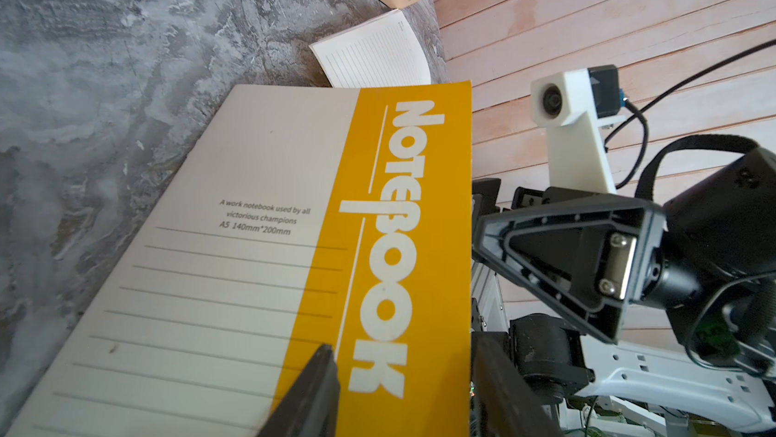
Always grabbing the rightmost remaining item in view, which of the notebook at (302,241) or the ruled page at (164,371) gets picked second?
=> the ruled page
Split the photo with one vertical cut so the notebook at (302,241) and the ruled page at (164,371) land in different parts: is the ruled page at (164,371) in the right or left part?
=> left
